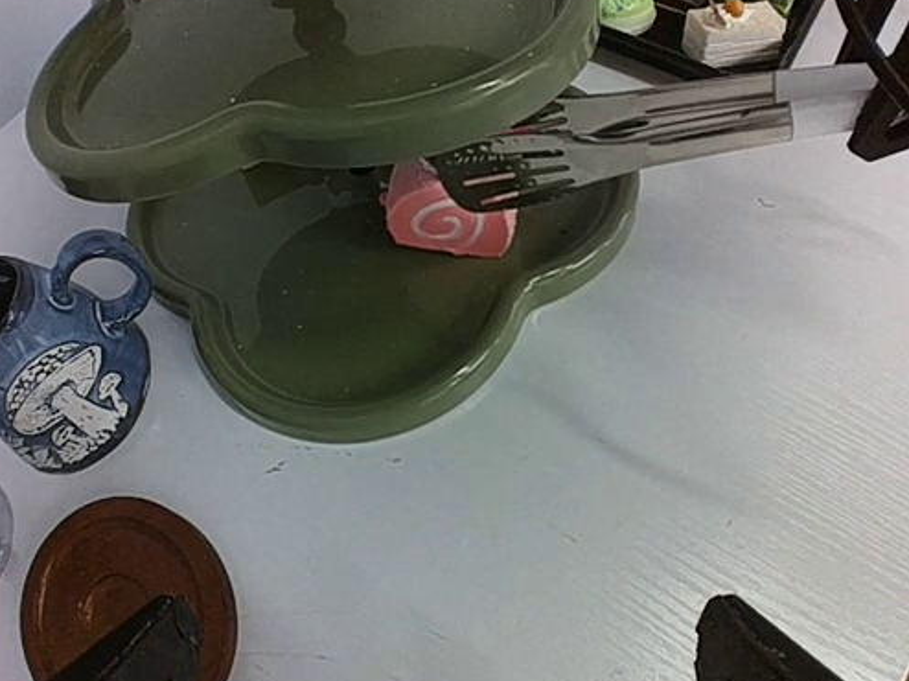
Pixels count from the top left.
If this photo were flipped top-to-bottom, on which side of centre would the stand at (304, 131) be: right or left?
Left
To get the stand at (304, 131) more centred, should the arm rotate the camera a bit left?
Yes
